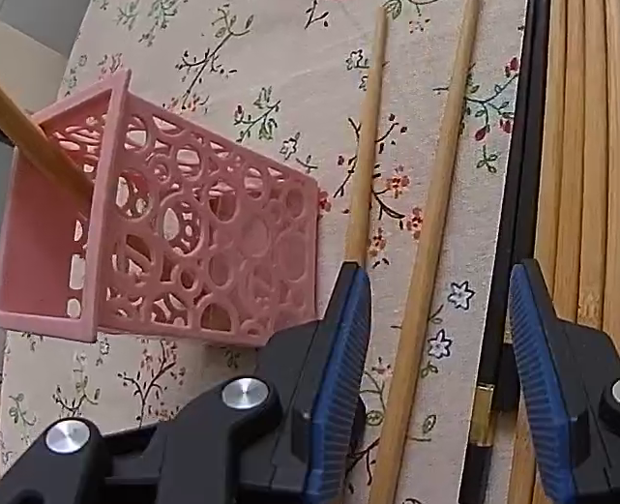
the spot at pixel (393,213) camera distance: 0.215 metres.
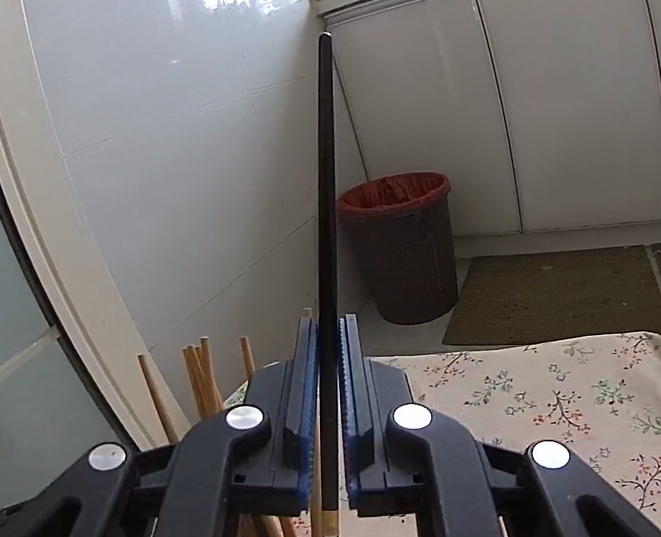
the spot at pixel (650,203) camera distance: 0.862 metres.
